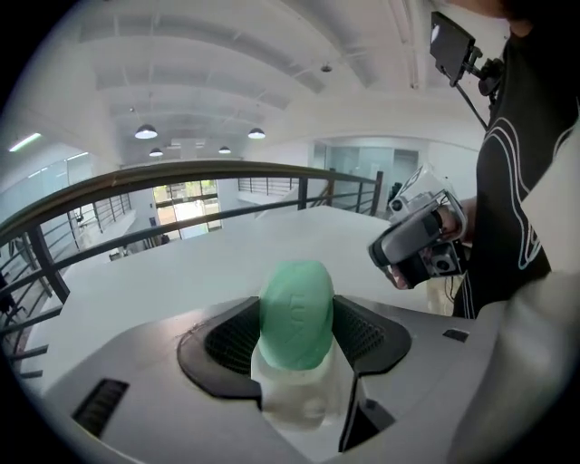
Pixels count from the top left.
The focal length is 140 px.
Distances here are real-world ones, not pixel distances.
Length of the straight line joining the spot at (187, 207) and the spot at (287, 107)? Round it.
23 ft
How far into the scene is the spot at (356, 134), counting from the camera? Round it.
12 ft
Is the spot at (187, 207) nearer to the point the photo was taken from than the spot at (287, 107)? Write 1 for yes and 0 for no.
0
